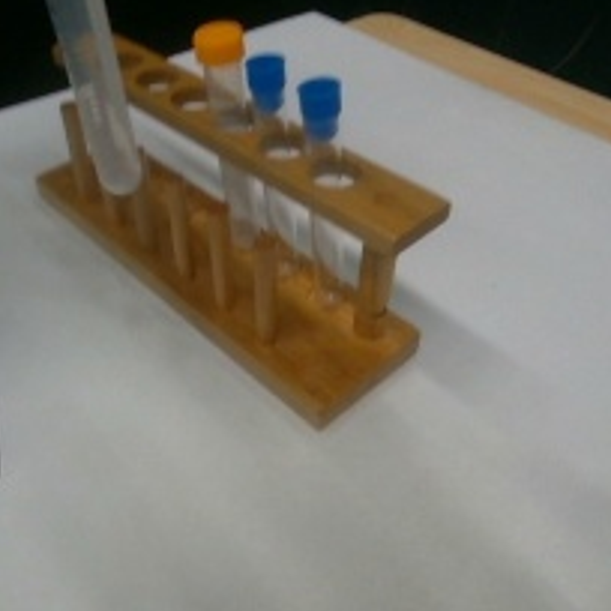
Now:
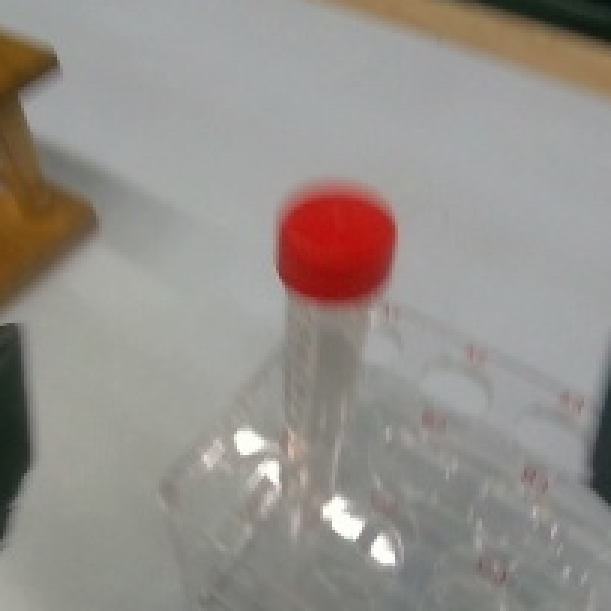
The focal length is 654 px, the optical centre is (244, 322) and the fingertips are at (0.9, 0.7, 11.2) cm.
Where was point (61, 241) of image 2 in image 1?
[388, 360]
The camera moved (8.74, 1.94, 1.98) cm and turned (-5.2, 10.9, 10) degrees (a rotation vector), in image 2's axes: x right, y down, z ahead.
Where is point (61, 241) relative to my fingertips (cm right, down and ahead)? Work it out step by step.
In image 1: (388, 360)
Lens distortion: small
With the camera's turn undone = (388, 360) rotated by (5.2, -10.9, -10) degrees = (261, 286)
Disparity in x = 261 - 61 = 200 px
Pixels from centre = 261 - 244 = 17 px
Depth = (focal length * move right - pixels from centre * move ahead) / disparity = (654 * 8.74 - 17 * 1.98) / 200 = (5715.96 - 33.66) / 200 = 5682.3 / 200 = 28.4 cm
Right of the camera = (x - centre x) * depth / focal length = (61 - 244) * 28.4 / 654 = -7.9 cm
Down from the camera = (y - centre y) * depth / focal length = (241 - 322) * 28.4 / 654 = -3.5 cm
Offset = (right, down, depth) - fingertips = (-7.9, -3.5, 28.4) - (0.9, 0.7, 11.2) = (-8.8, -4.2, 17.2) cm
Is that point where the fingertips would close? no
